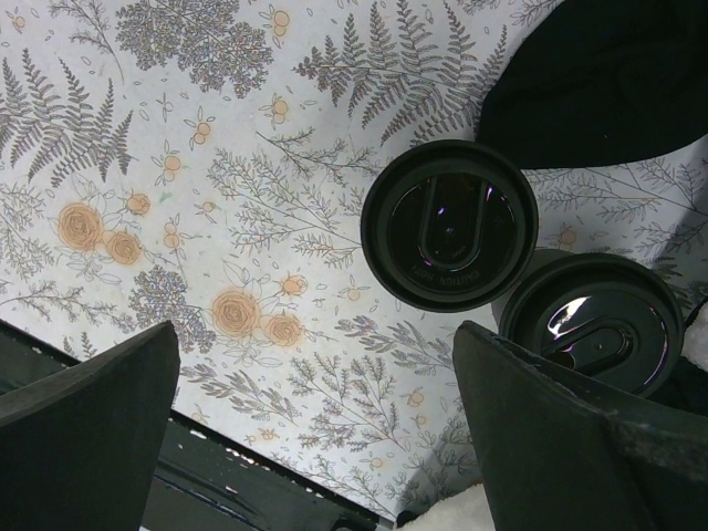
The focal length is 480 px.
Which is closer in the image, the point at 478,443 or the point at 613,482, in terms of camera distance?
the point at 613,482

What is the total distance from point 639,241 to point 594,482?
0.33m

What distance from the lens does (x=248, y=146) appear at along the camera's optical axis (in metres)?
0.35

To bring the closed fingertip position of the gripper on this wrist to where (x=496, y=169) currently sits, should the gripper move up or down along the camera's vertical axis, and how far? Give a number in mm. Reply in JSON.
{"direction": "up", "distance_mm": 66}

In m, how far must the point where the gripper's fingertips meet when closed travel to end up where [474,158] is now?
0.13

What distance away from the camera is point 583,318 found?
24.4 centimetres

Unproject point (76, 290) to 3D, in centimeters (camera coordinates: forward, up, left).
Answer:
(38.9, -2.1, 23.6)

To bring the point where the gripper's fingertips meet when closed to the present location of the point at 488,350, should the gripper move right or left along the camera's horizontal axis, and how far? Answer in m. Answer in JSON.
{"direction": "right", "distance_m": 0.045}

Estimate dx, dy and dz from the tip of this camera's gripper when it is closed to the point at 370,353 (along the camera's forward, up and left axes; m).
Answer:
(0.236, -0.050, -0.024)

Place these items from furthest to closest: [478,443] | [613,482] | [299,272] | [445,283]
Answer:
[299,272] → [445,283] → [478,443] → [613,482]

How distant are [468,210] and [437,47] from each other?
6.13 inches

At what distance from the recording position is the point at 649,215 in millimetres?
348

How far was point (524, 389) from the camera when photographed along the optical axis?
0.10m

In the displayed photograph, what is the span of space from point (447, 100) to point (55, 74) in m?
0.30

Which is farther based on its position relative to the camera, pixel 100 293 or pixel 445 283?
pixel 100 293

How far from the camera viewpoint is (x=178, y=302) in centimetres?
38.6

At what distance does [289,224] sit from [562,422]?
0.30 m

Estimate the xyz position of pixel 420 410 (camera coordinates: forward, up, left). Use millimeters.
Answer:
(392, -118, -54)

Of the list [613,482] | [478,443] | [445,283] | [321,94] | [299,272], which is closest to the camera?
[613,482]

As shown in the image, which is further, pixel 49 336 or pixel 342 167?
pixel 49 336

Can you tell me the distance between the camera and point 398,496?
0.41 meters

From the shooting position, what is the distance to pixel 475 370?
13.0 cm

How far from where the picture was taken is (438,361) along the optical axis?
0.38m

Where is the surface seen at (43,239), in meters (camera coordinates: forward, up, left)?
(0.381, 0.022, 0.261)

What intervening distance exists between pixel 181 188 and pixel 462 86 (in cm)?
22.0

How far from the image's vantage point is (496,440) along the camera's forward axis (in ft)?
0.38

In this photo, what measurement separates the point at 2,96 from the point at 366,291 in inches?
12.88
